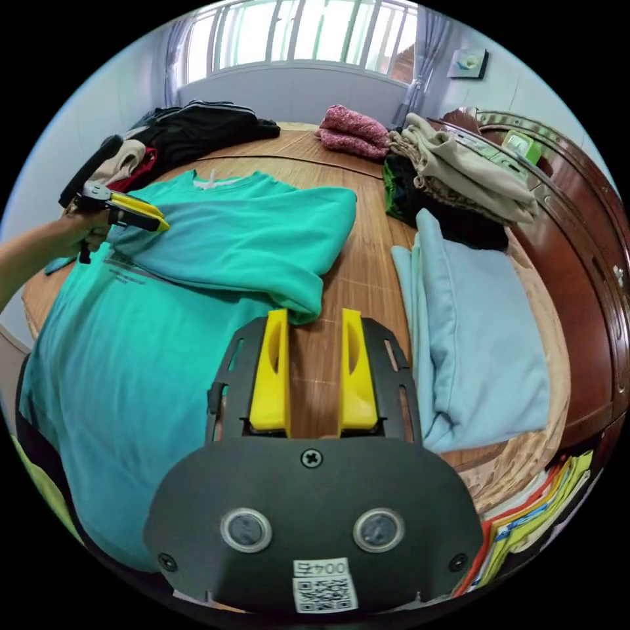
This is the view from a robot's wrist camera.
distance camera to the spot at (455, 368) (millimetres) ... 210
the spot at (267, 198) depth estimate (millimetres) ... 381
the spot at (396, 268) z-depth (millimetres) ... 377
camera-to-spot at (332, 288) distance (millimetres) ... 328
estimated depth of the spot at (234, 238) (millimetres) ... 329
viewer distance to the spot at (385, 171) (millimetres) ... 585
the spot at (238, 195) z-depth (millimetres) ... 411
